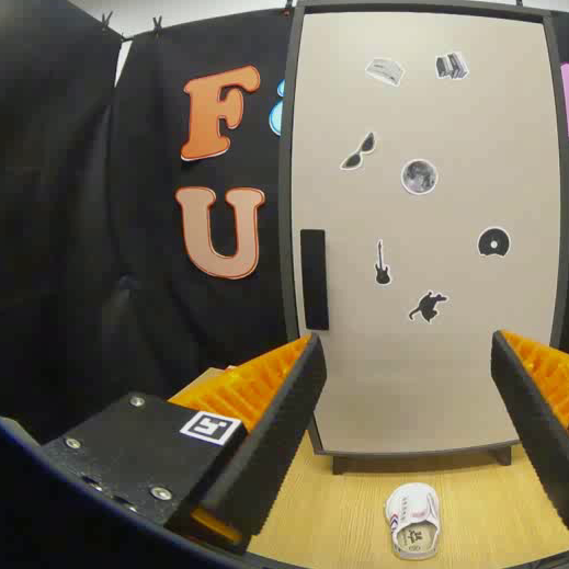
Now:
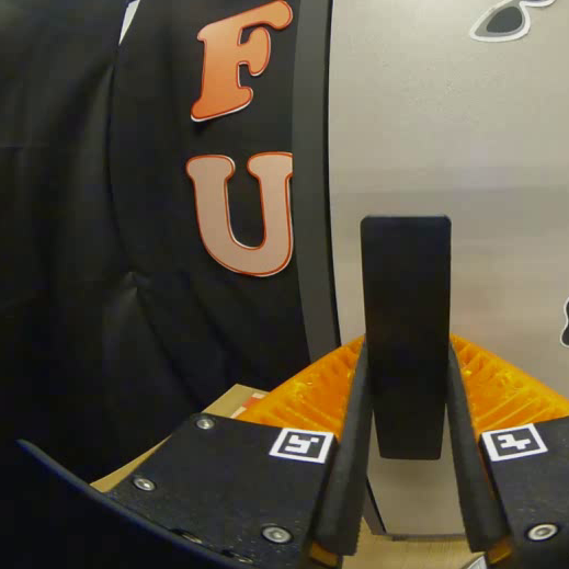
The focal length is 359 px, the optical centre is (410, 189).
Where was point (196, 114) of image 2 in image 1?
[185, 155]
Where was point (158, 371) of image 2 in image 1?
[144, 358]
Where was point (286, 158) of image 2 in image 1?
[255, 193]
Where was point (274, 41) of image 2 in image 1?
[246, 101]
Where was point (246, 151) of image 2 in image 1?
[224, 186]
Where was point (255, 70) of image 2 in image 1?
[232, 124]
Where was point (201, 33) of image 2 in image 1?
[187, 86]
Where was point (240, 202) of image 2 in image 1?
[219, 223]
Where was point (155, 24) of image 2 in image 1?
[145, 68]
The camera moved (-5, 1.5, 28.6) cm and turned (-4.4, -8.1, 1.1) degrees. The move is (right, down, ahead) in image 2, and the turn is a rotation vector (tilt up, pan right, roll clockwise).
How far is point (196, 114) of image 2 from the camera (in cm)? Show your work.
Same point in image 1: (185, 155)
Lens distortion: too large to triangulate
Estimated depth ~ 70.9 cm
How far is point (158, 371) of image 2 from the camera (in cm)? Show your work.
Same point in image 1: (144, 358)
Lens distortion: too large to triangulate
Estimated depth ~ 65.0 cm
